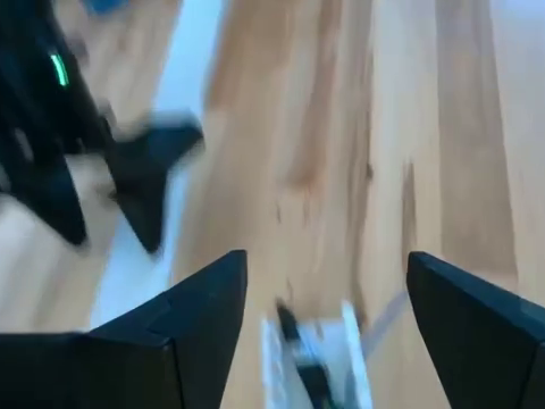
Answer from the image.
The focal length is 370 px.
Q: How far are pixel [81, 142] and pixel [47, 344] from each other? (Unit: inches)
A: ~8.5 inches
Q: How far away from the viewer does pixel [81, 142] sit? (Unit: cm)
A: 22.4 centimetres from the camera.
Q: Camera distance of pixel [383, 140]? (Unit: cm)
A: Around 27.9 centimetres.
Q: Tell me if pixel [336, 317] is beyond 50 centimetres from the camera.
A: no
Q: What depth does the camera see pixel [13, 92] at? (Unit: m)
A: It's roughly 0.198 metres from the lens.
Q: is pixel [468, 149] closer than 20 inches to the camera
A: yes
